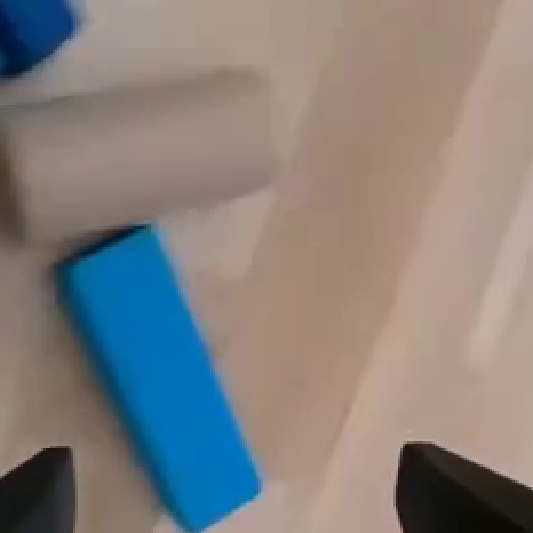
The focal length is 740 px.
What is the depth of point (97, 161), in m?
0.15
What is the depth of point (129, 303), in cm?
17.4
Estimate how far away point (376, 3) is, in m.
0.20
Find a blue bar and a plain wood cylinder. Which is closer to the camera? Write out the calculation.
Blue bar: at (158, 378), depth ~ 18.0 cm
Plain wood cylinder: at (131, 147), depth ~ 15.5 cm
Comparison: 15.5 < 18.0
Answer: plain wood cylinder
